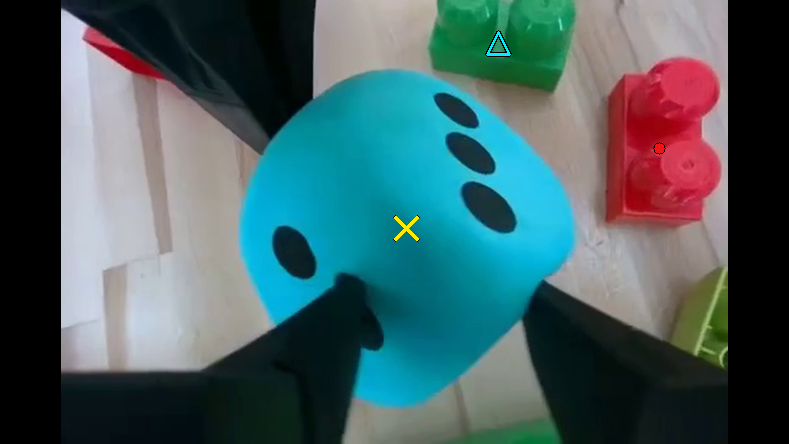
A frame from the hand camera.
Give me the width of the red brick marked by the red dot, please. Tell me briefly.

Roughly 1.6 inches.

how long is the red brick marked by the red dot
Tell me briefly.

I'd say 2.5 inches.

